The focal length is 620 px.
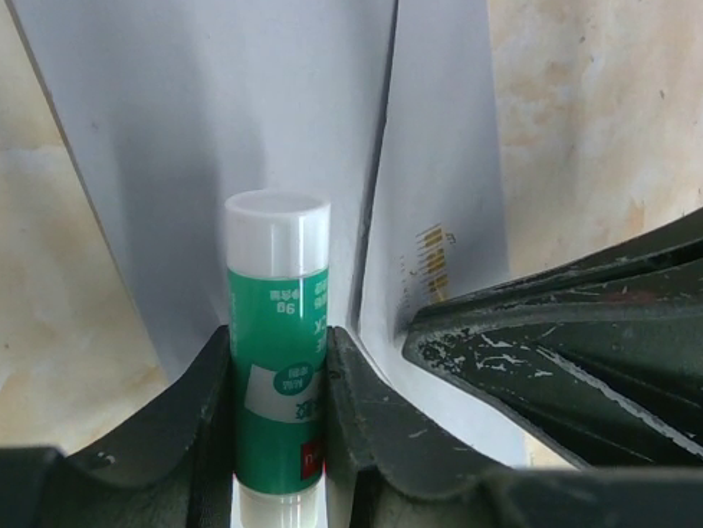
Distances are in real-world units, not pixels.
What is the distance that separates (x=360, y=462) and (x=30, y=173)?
8.5 cm

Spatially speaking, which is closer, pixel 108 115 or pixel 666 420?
pixel 108 115

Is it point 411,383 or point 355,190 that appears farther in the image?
point 411,383

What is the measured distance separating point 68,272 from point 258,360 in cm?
4.6

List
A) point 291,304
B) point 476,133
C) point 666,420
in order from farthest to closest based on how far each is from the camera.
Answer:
1. point 476,133
2. point 666,420
3. point 291,304

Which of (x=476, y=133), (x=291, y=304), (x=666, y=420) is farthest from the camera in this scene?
(x=476, y=133)

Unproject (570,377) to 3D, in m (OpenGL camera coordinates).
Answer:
(0.054, -0.028, -0.161)

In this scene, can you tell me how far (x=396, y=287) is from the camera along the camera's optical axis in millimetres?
178

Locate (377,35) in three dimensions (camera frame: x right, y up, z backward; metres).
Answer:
(0.006, 0.055, -0.150)

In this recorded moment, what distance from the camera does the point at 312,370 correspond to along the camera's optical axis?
0.391 ft

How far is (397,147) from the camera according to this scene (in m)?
0.164

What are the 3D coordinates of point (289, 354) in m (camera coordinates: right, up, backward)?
(-0.012, -0.017, -0.115)

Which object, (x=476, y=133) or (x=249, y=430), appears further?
(x=476, y=133)

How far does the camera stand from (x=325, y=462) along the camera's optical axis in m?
0.131

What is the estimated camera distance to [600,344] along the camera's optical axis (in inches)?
6.05

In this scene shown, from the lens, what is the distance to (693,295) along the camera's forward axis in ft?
0.434

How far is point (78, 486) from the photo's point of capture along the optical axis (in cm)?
3.9

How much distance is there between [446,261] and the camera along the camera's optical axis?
0.611ft

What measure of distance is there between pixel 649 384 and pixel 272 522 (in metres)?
0.094

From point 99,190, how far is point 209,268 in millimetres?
32

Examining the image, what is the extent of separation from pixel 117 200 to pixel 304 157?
0.046 m

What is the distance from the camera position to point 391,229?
0.171 m
